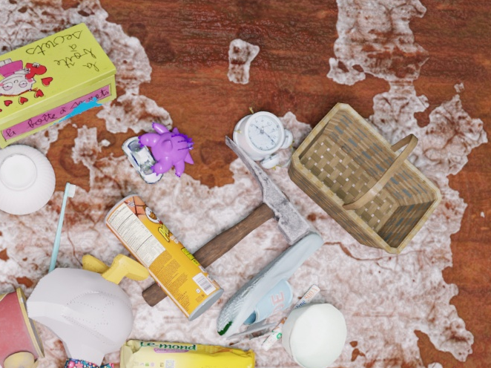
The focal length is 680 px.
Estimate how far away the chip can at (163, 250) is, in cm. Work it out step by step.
Edges: (116, 203), (207, 309)
Physical span parallel to the image plane ≈ 22.6 cm
Span in pixels = √((207 − 116)² + (309 − 203)²) = 140 px
Distance from the camera = focal length × physical span / span in pixels = 680 × 22.6 / 140 = 109.8 cm
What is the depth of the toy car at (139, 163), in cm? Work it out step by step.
Edges: (129, 138), (155, 182)
Physical span parallel to the image plane ≈ 8.9 cm
Span in pixels = √((155 − 129)² + (182 − 138)²) = 51 px
Distance from the camera = focal length × physical span / span in pixels = 680 × 8.9 / 51 = 118.7 cm
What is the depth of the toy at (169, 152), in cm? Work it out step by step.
Edges: (140, 142), (193, 142)
Physical span parallel to the image plane ≈ 9.0 cm
Span in pixels = 193 − 140 = 53 px
Distance from the camera = focal length × physical span / span in pixels = 680 × 9.0 / 53 = 115.5 cm
